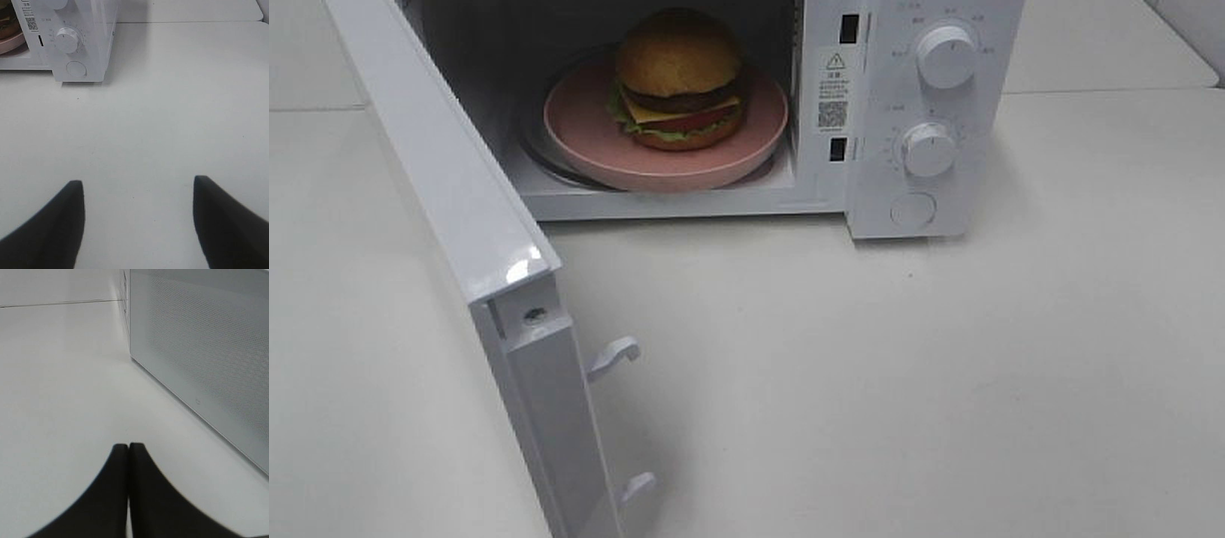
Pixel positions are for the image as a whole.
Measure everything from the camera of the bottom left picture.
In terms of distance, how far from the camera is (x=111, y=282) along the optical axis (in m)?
0.737

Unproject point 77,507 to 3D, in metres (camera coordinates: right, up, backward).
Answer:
(-0.013, -0.024, -0.079)

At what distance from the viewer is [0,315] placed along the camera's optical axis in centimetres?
63.6

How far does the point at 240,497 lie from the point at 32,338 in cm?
41.6

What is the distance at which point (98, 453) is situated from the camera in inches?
16.23

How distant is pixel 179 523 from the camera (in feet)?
0.226

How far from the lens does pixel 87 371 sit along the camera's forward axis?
0.524 m

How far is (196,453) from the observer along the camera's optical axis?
41.4 cm

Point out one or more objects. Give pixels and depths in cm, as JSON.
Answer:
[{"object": "open door", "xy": [230, 352], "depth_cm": 33.3}]

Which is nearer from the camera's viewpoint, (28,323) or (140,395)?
(140,395)

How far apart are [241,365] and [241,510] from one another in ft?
0.502

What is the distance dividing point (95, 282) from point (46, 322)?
7.11 inches

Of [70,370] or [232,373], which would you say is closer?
[232,373]

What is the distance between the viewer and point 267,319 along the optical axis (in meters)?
0.279

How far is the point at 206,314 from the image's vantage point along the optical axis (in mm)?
338

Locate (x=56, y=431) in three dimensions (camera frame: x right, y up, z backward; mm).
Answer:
(-100, -36, -436)

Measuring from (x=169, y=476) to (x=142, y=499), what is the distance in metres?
0.316

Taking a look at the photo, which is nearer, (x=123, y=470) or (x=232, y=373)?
(x=123, y=470)
